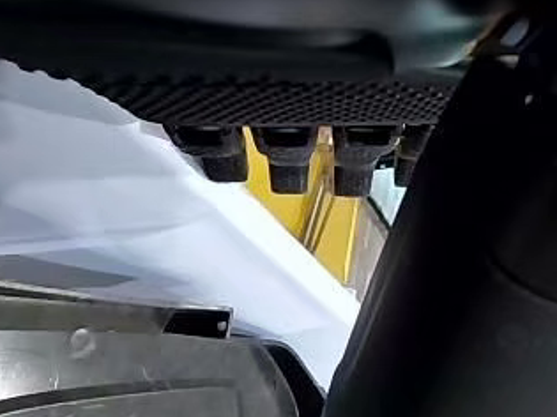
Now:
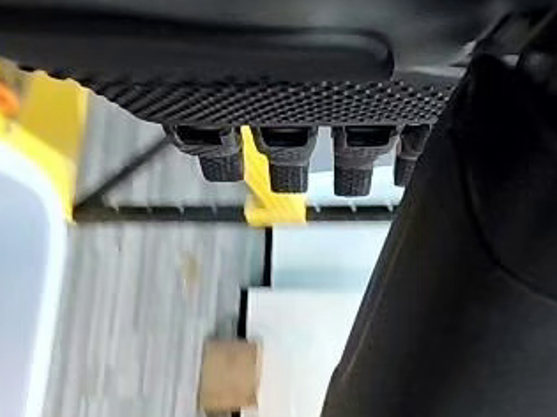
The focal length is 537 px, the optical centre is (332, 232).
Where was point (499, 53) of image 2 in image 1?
on the gripper
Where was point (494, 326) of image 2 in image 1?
on the gripper
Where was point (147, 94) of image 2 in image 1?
on the gripper
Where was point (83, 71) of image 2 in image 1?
on the gripper
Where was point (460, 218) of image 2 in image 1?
on the gripper
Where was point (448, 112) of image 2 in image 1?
on the gripper
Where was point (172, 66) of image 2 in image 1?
on the gripper
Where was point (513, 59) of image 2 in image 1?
on the gripper
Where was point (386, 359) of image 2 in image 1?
on the gripper
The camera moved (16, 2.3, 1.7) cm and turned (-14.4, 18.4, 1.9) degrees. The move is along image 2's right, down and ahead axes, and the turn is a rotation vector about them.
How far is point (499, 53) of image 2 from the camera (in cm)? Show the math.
Same point in image 1: it moves with the camera, so can't triangulate
Estimated depth ≈ 5.7 cm
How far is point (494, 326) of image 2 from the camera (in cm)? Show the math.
Same point in image 1: it moves with the camera, so can't triangulate
Estimated depth ≈ 6.2 cm
